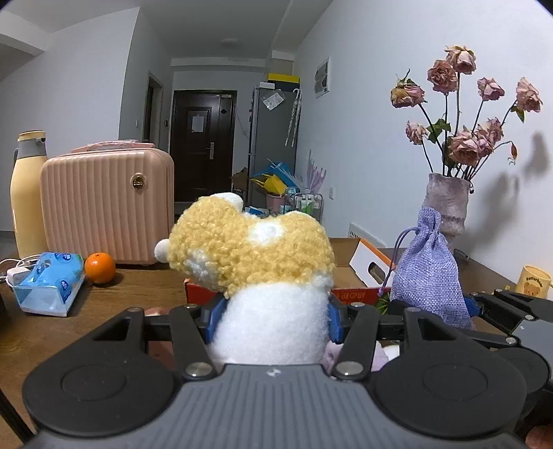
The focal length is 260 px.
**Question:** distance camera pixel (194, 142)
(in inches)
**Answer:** 173.0 in

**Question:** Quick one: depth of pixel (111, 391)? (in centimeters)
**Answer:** 4.3 cm

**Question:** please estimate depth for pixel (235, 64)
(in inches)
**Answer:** 151.0 in

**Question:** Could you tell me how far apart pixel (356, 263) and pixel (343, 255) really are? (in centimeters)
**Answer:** 3.6 cm

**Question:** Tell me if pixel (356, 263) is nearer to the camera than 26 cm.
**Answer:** no

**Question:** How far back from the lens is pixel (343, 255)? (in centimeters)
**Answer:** 56.0 cm

